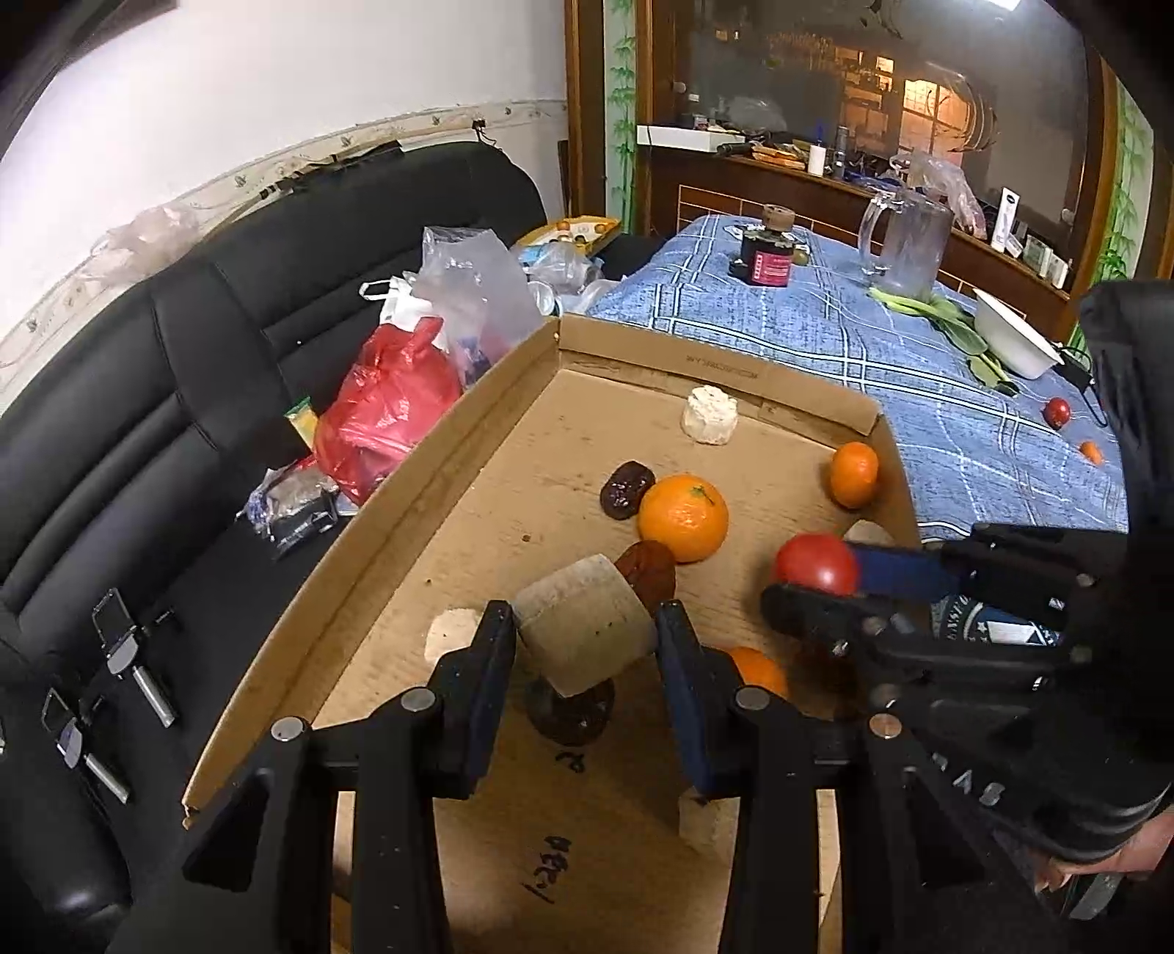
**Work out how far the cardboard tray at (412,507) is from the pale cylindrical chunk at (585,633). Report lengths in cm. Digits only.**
9.8

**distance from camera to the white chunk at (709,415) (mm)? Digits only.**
224

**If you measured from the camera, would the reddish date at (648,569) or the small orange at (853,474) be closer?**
reddish date

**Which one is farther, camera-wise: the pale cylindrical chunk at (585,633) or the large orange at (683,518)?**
large orange

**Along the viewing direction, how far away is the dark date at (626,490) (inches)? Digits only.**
7.4

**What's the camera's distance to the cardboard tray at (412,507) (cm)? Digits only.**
17.1

